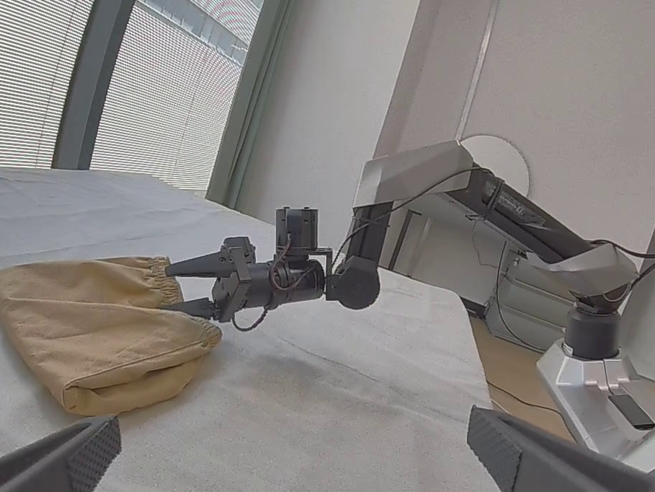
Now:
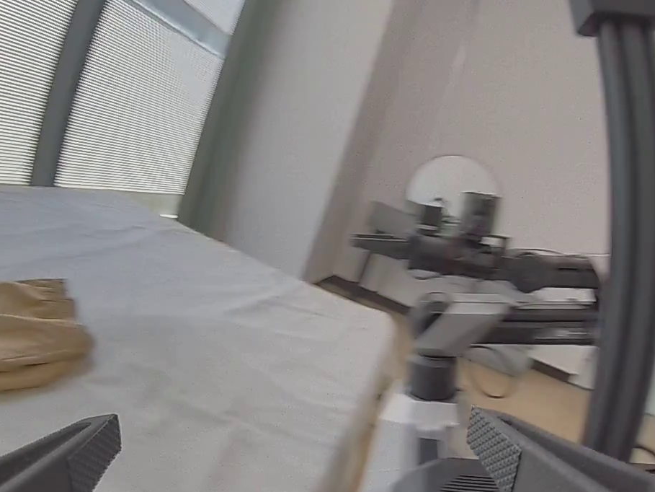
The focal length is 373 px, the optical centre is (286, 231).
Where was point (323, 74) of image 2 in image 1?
[356, 53]
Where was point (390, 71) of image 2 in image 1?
[419, 51]
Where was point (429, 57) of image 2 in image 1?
[454, 37]
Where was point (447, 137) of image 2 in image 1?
[475, 118]
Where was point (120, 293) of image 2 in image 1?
hidden
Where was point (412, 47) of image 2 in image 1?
[437, 27]
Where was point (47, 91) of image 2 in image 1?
[74, 66]
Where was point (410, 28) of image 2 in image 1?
[435, 8]
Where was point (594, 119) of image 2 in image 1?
[618, 99]
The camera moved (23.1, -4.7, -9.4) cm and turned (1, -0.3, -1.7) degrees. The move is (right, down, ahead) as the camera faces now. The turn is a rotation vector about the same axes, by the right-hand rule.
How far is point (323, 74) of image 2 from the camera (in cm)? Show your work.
In image 1: (356, 53)
Lens distortion: too large to triangulate
Depth ≈ 215.2 cm
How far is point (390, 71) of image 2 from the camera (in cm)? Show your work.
In image 1: (419, 51)
Lens distortion: too large to triangulate
Depth ≈ 244.8 cm
